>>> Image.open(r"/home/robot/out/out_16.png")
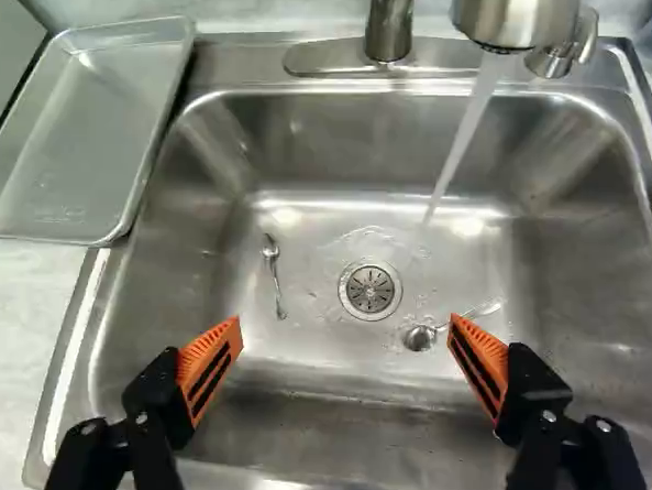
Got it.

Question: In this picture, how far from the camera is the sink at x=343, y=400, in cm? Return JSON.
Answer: {"value_cm": 38.1}

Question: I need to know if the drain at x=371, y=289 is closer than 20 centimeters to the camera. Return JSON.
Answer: {"value": false}

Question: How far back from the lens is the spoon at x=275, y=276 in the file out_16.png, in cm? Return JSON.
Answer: {"value_cm": 45.8}

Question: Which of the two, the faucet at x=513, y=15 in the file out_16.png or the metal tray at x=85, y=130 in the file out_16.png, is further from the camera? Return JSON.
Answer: {"value": "metal tray"}

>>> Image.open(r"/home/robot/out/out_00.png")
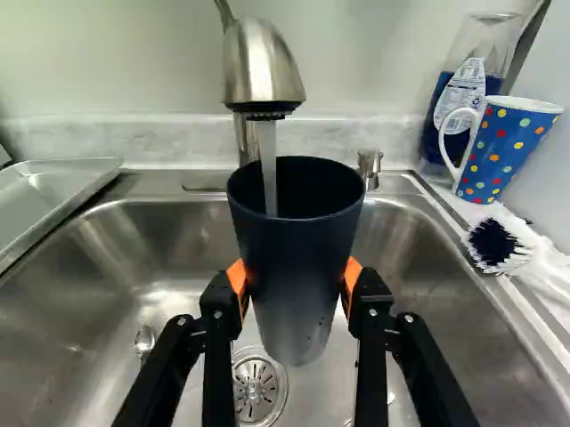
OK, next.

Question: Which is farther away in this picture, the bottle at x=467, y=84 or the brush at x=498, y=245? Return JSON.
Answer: {"value": "bottle"}

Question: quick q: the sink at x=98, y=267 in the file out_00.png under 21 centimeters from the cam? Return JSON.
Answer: {"value": false}

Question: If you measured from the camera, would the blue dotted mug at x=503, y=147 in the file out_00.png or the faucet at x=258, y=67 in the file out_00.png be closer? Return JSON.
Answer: {"value": "faucet"}

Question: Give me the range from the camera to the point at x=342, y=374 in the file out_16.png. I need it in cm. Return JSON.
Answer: {"value_cm": 39.7}

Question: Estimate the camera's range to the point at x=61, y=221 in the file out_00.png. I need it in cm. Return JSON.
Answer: {"value_cm": 26.8}

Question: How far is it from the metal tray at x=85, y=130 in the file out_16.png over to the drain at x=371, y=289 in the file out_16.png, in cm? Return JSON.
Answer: {"value_cm": 43.5}

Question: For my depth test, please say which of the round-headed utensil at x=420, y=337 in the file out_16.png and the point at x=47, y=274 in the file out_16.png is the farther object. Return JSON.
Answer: {"value": "round-headed utensil at x=420, y=337 in the file out_16.png"}

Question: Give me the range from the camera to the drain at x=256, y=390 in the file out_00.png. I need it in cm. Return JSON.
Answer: {"value_cm": 31.2}

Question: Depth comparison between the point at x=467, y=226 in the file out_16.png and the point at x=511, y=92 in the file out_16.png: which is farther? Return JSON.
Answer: {"value": "point at x=467, y=226 in the file out_16.png"}

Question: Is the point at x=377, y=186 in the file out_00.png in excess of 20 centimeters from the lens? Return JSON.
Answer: {"value": true}

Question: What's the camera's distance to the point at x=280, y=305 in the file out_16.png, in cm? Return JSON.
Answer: {"value_cm": 44.3}

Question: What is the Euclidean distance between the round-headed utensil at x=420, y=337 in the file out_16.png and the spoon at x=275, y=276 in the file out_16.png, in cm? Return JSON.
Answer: {"value_cm": 26.5}

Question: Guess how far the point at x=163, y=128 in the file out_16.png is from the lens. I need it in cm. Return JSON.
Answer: {"value_cm": 30.6}

